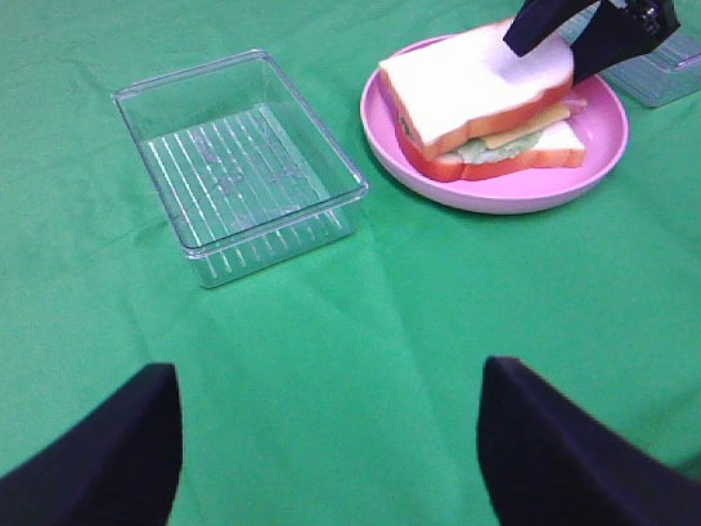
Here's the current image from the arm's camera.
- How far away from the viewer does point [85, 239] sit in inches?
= 18.2
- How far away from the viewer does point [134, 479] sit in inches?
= 3.7
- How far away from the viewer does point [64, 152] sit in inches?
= 20.5
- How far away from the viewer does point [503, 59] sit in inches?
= 19.7
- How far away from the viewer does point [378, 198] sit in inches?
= 19.4
